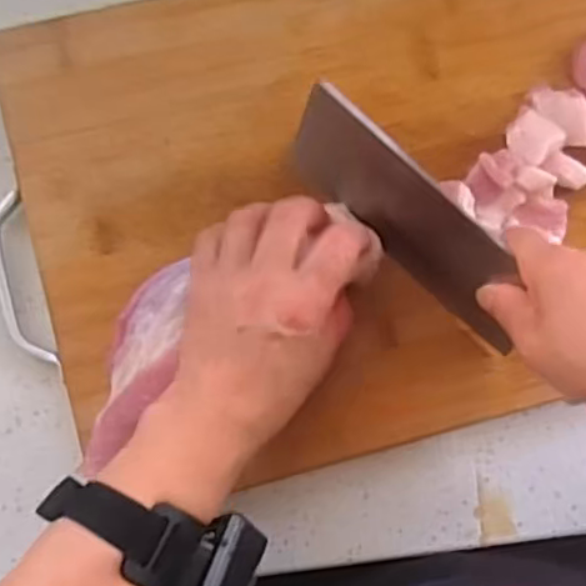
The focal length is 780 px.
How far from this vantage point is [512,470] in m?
0.456

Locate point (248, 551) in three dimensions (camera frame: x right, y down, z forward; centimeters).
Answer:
(-2.2, 13.3, 39.9)

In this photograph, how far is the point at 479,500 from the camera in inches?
17.89

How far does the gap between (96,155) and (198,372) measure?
15.9 cm

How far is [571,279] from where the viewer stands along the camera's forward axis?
0.349 m

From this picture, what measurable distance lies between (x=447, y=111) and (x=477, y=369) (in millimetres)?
160

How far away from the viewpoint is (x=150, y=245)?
46.7 centimetres

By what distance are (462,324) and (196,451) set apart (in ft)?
0.577

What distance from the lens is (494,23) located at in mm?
479

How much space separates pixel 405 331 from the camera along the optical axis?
0.456 m

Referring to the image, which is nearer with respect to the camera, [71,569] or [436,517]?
[71,569]

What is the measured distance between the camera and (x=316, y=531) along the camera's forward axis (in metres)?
0.455

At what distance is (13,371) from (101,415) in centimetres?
6.7

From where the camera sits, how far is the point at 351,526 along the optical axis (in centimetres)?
45.5

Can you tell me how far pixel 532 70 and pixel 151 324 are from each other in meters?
0.278

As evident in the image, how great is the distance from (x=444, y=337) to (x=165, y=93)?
8.68 inches

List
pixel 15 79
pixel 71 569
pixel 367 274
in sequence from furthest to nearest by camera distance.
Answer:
pixel 15 79 → pixel 367 274 → pixel 71 569

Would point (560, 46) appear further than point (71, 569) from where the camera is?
Yes

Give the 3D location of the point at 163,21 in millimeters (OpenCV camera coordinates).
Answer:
(-76, -162, 485)

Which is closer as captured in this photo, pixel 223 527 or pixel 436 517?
pixel 223 527

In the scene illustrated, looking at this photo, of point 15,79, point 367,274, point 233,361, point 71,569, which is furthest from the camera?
point 15,79

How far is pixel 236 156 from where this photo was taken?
1.538ft

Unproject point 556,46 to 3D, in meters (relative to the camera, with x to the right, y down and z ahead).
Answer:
(0.165, -0.153, 0.475)
